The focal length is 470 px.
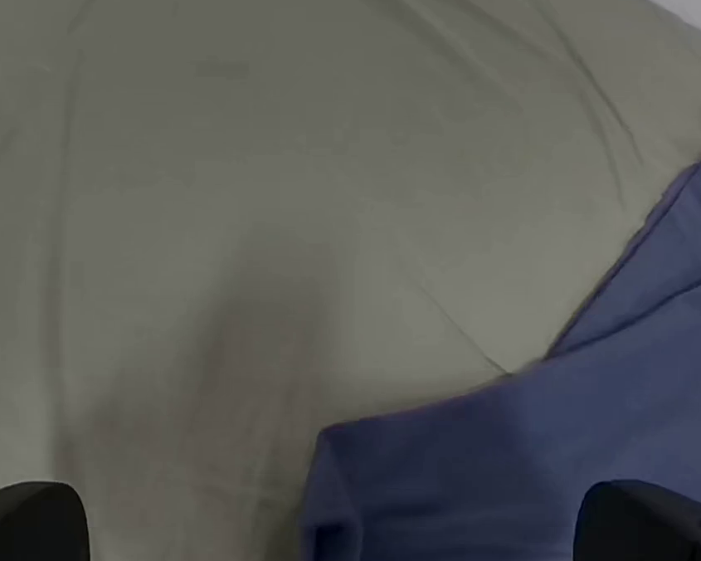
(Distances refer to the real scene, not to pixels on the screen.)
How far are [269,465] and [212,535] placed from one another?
0.029 meters

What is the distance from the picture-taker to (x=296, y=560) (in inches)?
5.11

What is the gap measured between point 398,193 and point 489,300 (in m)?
0.065

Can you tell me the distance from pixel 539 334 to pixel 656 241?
11.6cm

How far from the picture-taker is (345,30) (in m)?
0.294

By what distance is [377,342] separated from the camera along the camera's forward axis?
0.574ft

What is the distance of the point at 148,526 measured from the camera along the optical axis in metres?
0.123

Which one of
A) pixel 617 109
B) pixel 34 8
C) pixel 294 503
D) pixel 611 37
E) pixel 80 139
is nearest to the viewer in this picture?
pixel 294 503

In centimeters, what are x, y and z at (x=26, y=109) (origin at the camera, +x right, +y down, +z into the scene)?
(-16.9, -8.8, 19.8)

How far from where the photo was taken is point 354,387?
163mm

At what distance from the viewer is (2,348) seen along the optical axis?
0.137 m

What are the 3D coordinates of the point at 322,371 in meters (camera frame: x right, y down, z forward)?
(-0.010, 0.032, 0.164)

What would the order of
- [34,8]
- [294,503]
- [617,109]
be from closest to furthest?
[294,503]
[34,8]
[617,109]

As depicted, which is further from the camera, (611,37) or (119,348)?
(611,37)

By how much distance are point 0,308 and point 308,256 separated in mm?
124

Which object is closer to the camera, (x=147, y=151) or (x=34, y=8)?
(x=147, y=151)

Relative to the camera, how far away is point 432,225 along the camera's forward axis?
212 millimetres

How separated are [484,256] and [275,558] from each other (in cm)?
15.0

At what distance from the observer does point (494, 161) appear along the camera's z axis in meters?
0.248

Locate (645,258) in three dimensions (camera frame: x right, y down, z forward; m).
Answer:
(0.162, -0.011, 0.227)

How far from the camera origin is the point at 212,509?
13.1cm

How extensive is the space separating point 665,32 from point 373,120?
667mm

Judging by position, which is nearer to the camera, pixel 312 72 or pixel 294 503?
pixel 294 503
